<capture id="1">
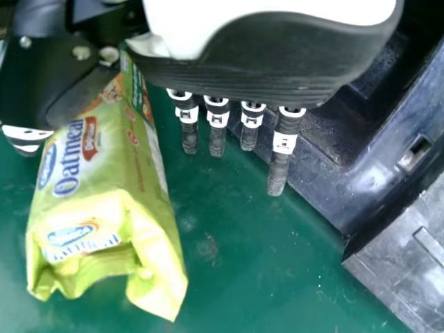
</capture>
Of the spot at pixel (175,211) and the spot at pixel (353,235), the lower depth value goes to the spot at pixel (175,211).
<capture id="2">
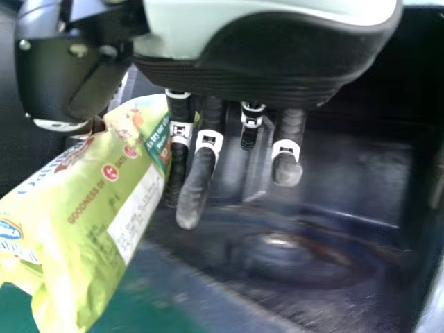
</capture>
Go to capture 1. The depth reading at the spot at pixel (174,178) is 6.8 inches.
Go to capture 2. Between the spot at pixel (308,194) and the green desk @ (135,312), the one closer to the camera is the green desk @ (135,312).
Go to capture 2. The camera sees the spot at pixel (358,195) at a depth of 15.8 inches.
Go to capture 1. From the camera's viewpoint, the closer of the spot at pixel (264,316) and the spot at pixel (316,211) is the spot at pixel (264,316).
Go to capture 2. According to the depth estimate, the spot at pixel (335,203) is 16.7 inches from the camera.
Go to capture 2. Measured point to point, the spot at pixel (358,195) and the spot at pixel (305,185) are 3.9 inches apart.
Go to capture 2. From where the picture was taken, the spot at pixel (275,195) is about 19.2 inches away.
